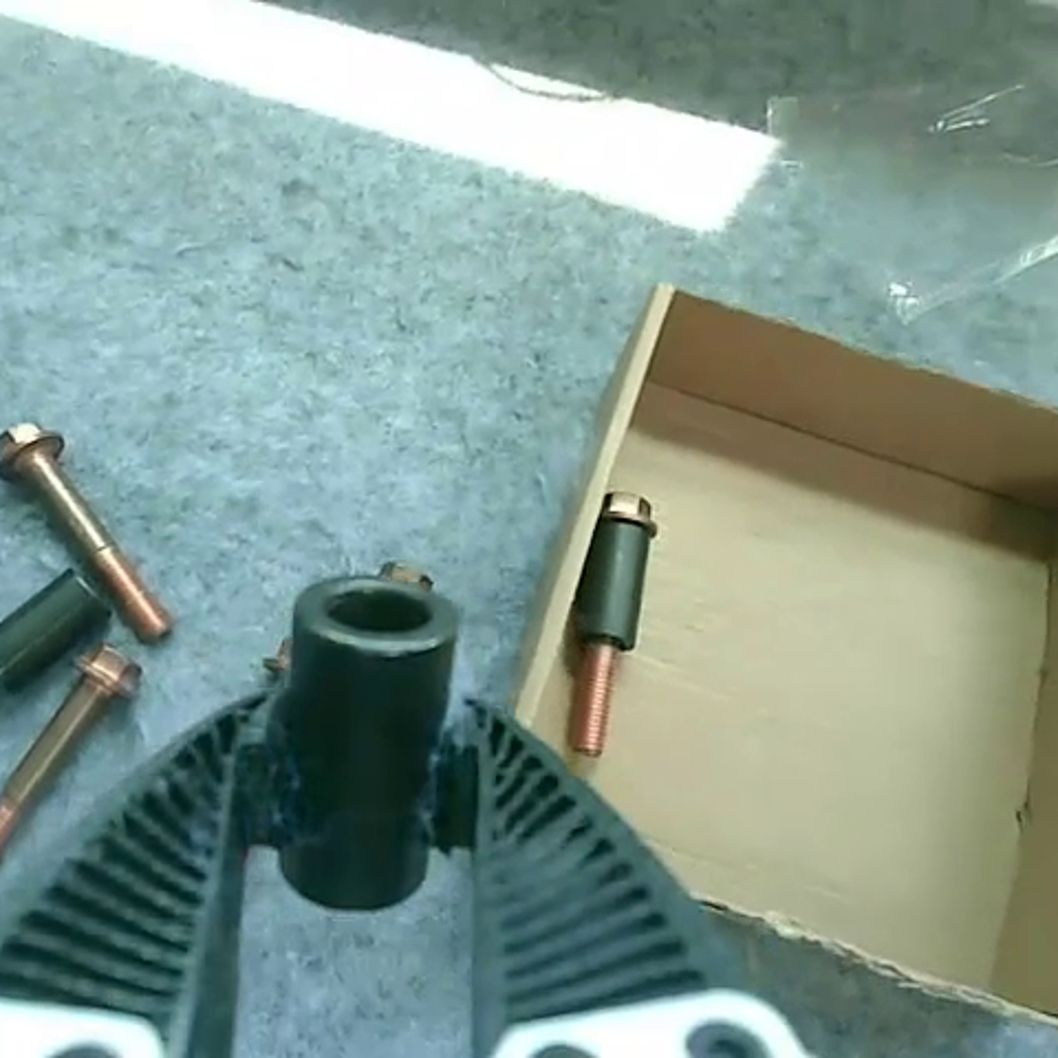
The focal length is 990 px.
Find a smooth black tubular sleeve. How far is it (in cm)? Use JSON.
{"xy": [362, 699], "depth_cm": 10.3}
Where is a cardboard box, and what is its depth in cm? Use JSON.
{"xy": [854, 743], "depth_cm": 28.3}
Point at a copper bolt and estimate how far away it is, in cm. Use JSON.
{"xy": [109, 677], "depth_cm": 26.6}
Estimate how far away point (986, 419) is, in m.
0.282
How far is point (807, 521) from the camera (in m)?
0.307
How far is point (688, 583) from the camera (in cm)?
29.8
